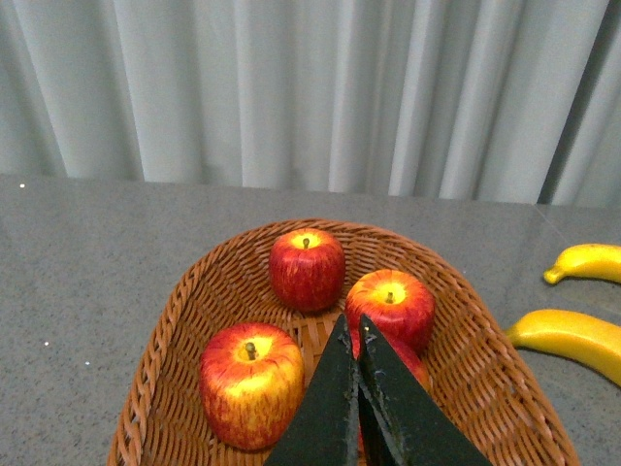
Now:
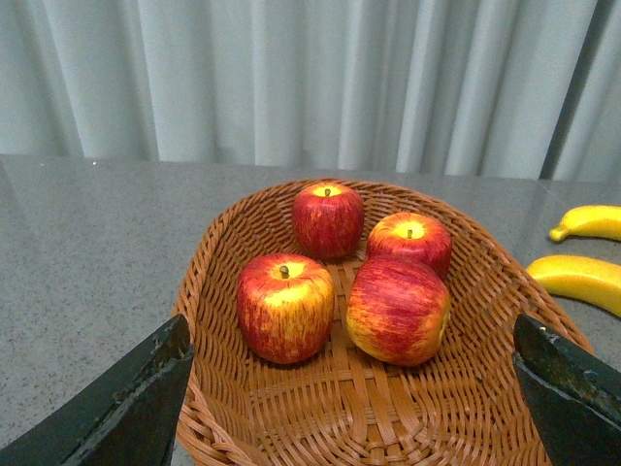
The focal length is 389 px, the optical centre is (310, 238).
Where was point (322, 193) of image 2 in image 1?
[300, 244]
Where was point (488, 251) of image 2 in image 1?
[473, 317]
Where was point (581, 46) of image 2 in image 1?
[583, 69]
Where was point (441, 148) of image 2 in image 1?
[436, 169]
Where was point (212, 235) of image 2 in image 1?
[179, 295]
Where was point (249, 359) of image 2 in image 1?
[214, 440]
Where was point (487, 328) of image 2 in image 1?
[469, 407]
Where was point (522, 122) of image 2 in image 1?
[520, 146]
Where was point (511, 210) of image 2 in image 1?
[506, 242]
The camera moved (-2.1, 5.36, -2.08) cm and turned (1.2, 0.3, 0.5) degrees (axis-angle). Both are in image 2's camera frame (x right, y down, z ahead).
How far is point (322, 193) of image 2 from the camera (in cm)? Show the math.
Same point in image 1: (300, 244)
Lens distortion: small
Without the rotation = (300, 244) rotated by (-1.2, -0.3, -0.5) degrees = (298, 252)
Shift in y = 252 − 193 = 59 px
Pixels from centre = 252 − 238 = 14 px
Depth = (focal length × move down − pixels from centre × move ahead) ÷ shift = (389 × 5.36 − 14 × (-2.08)) ÷ 59 = (2085.04 − (-29.12)) ÷ 59 = 2114.16 ÷ 59 = 35.8 cm
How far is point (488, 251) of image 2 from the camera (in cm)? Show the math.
Same point in image 1: (473, 317)
Lens distortion: small
Without the rotation = (473, 317) rotated by (-1.2, -0.3, -0.5) degrees = (472, 324)
Shift in y = 324 − 251 = 73 px
Pixels from centre = 324 − 238 = 86 px
Depth = (focal length × move down − pixels from centre × move ahead) ÷ shift = (389 × 5.36 − 86 × (-2.08)) ÷ 73 = (2085.04 − (-178.88)) ÷ 73 = 2263.92 ÷ 73 = 31.0 cm
